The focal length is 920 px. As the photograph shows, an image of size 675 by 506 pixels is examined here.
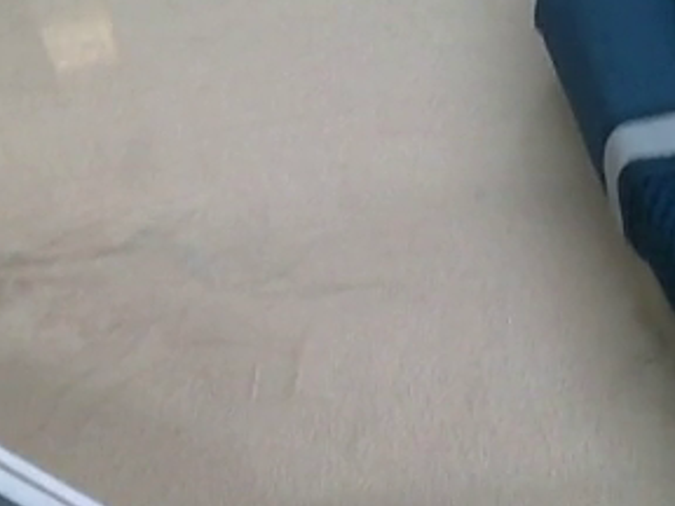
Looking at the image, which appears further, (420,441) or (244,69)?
(244,69)

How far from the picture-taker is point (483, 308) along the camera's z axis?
223 mm

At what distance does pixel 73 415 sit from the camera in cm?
21.0

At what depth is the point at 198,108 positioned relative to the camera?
0.917 feet

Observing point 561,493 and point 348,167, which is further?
point 348,167

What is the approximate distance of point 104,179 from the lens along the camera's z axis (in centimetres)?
26.3

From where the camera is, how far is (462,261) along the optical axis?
233 mm

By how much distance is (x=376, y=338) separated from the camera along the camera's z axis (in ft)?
0.718

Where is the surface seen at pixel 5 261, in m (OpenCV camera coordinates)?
(-0.090, 0.002, 0.245)

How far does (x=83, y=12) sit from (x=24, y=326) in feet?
0.439

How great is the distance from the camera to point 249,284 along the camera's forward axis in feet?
0.764

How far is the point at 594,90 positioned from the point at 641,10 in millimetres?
24

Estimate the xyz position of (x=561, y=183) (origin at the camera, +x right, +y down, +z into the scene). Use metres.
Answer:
(0.059, -0.018, 0.248)

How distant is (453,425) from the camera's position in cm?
20.2

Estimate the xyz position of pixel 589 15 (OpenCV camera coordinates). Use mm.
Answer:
(63, -59, 240)

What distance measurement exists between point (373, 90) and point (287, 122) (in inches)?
1.11

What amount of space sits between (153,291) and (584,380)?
10.8cm

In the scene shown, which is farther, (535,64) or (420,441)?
(535,64)

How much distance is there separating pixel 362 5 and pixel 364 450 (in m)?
0.163

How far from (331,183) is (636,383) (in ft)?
0.317

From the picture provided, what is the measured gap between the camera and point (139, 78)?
0.955ft
